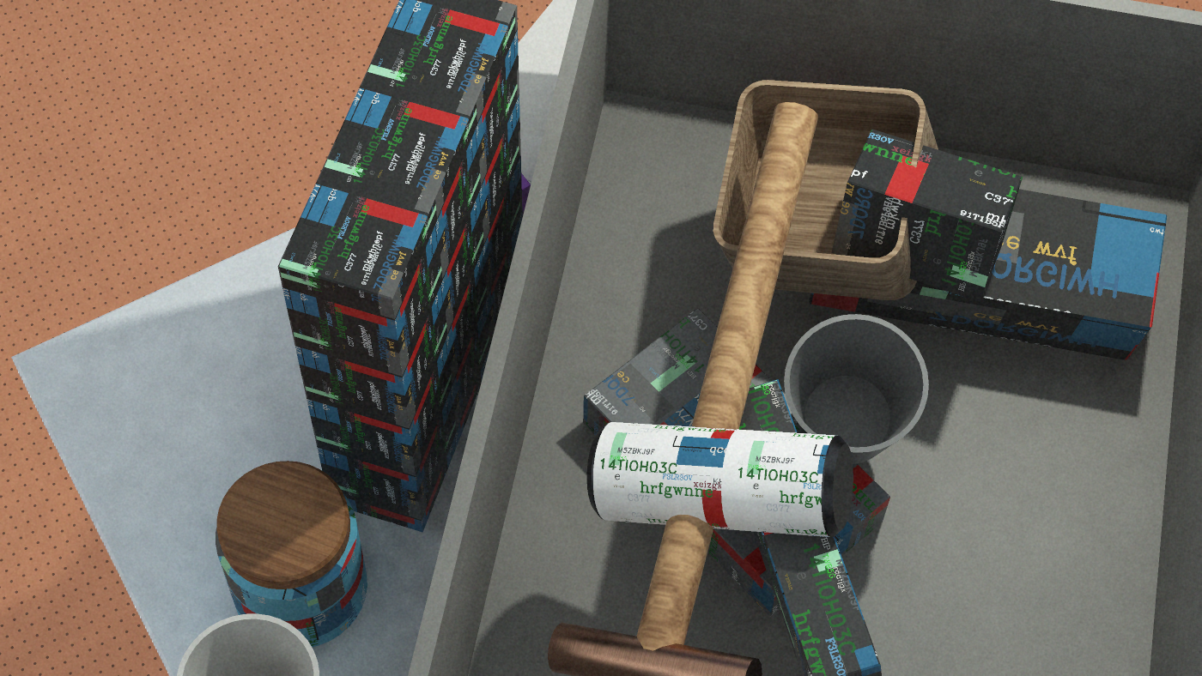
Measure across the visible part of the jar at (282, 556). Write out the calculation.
True span ≈ 7.5 cm
Opposite edges: (223, 568), (360, 541)
Span in pixels = √((360 − 223)² + (568 − 541)²) = 140 px
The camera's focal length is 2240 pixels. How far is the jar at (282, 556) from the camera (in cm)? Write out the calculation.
Distance from the camera = focal length × true span ÷ span in pixels = 2240 × 7.5 ÷ 140 = 120.0 cm
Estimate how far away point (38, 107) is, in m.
2.181
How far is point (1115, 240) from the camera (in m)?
1.319
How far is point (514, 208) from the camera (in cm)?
130.6
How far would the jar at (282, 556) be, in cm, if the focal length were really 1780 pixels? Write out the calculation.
Distance from the camera = focal length × true span ÷ span in pixels = 1780 × 7.5 ÷ 140 = 95.4 cm
